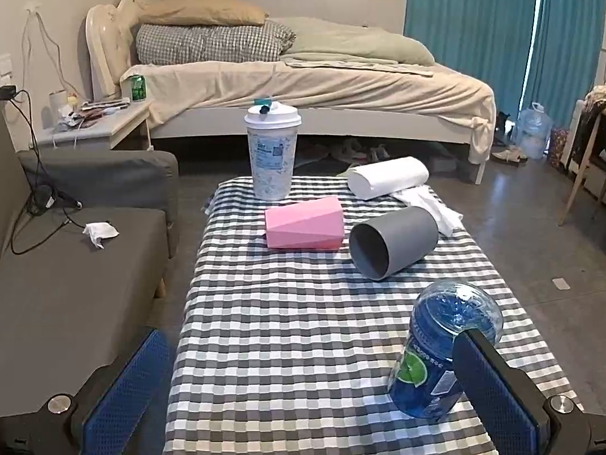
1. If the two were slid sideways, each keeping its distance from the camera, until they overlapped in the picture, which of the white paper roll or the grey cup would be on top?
The grey cup.
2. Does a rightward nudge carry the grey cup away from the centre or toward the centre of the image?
Away from the centre.
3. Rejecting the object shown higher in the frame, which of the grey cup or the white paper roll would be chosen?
The grey cup.
